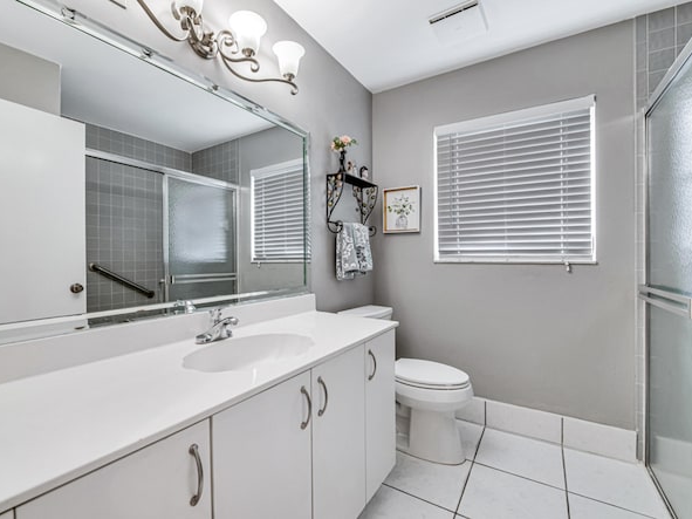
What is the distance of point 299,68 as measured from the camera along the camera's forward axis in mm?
1800

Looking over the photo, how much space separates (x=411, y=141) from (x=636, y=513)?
7.43 ft

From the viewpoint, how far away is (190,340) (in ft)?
3.91

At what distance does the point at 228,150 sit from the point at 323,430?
118 cm

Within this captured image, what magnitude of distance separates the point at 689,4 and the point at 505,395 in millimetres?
2244

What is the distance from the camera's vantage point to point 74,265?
0.94 meters

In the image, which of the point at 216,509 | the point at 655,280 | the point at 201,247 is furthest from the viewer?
the point at 655,280

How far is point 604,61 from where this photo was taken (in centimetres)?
178

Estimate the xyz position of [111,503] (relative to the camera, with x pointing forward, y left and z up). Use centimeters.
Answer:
(55, 39, -41)

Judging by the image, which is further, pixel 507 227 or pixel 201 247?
pixel 507 227

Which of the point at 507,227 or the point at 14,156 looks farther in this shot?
the point at 507,227

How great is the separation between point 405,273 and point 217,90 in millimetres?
1616

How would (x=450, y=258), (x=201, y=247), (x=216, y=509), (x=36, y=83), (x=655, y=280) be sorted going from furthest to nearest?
1. (x=450, y=258)
2. (x=655, y=280)
3. (x=201, y=247)
4. (x=36, y=83)
5. (x=216, y=509)

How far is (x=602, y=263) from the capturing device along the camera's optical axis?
1795 mm

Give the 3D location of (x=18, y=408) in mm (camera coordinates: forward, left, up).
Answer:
(670, 675, -306)

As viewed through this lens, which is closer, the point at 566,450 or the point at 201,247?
the point at 201,247

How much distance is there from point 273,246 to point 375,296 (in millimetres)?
1090

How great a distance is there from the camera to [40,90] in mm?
872

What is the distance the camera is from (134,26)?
3.53 ft

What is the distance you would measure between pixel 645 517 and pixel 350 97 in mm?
2644

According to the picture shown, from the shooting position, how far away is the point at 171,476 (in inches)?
24.9

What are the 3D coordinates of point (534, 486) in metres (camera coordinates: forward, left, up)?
(1.55, -0.89, -1.07)

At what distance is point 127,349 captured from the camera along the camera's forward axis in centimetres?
102
